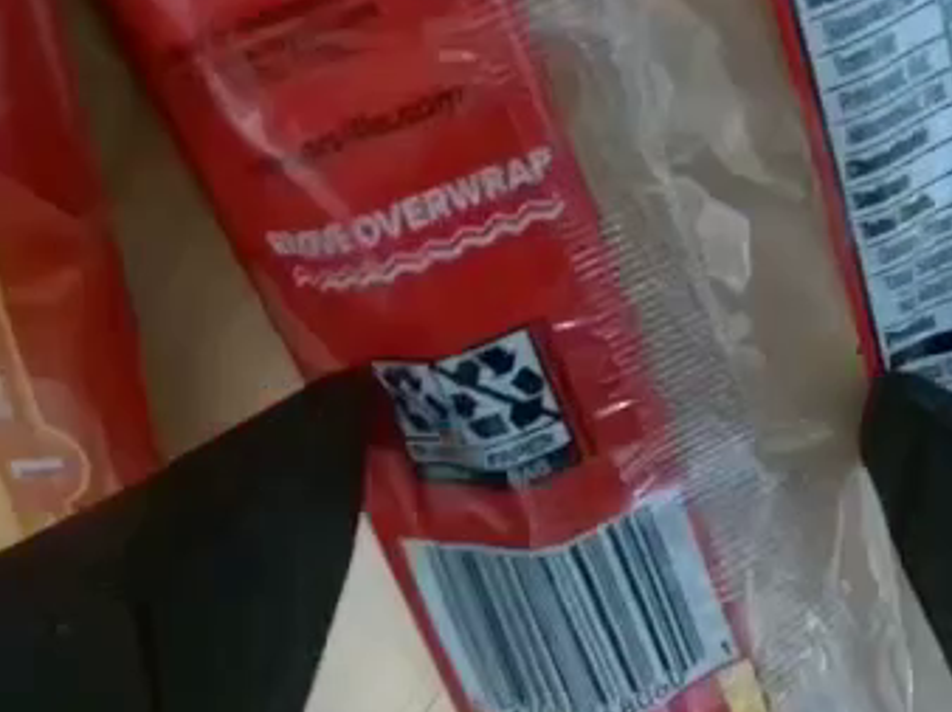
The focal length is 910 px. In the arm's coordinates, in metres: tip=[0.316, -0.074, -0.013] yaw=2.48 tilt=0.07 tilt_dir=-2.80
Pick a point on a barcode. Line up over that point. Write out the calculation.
Barcode: pixel (575, 614)
Going straight down, the gripper lands at: (622, 411)
Gap right in the image: about -0.006 m
Gap up in the image: about -0.021 m
Image right, in the arm's axes = (cos(yaw), sin(yaw)) = (cos(2.48), sin(2.48)) = (-0.789, 0.614)
Image up, in the arm's axes = (-sin(yaw), cos(yaw)) = (-0.614, -0.789)
Move = gap right * image right + gap up * image up = -0.006 * (-0.789, 0.614) + (-0.021) * (-0.614, -0.789) = (0.018, 0.013) m
Goal = tip + move = (0.316, -0.074) + (0.018, 0.013) = (0.334, -0.061) m
Length of the move = sqrt(0.018^2 + 0.013^2) = 0.022 m
Lined up before moving (within 0.02 m)? 0.022 >= 0.02, so no
